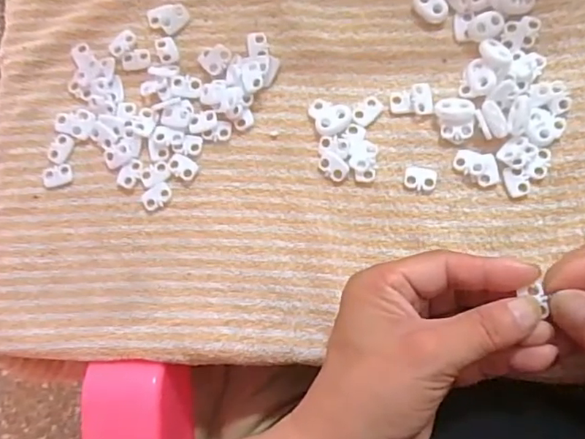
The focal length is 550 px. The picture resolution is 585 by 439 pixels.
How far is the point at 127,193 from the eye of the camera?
33.8cm

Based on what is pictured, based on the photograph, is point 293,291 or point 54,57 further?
point 54,57

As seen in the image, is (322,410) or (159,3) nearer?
(322,410)

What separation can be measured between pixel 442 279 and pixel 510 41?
15.4 cm

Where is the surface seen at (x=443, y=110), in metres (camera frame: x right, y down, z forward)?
(0.088, -0.062, 0.319)

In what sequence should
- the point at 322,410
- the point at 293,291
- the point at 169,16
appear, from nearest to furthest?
the point at 322,410 → the point at 293,291 → the point at 169,16

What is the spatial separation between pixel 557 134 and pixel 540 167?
2.2 cm

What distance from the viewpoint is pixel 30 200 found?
34.5 cm

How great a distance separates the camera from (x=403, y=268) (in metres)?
0.265

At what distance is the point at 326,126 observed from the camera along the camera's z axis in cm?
32.7

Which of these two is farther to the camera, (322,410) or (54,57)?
(54,57)

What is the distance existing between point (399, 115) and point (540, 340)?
0.150 meters

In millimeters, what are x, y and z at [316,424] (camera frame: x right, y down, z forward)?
(11, 89, 233)

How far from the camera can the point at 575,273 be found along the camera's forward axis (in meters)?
0.250

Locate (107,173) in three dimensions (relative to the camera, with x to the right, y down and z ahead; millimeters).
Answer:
(-113, -28, 341)

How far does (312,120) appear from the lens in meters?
0.331

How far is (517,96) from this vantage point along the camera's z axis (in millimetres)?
314

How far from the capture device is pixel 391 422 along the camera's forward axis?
0.741 feet

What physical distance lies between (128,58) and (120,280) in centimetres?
14.0

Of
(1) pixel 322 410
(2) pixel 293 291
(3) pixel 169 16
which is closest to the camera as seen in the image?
(1) pixel 322 410

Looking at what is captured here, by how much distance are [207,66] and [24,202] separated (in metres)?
0.142

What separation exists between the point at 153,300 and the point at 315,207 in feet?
0.369

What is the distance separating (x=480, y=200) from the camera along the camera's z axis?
12.41 inches
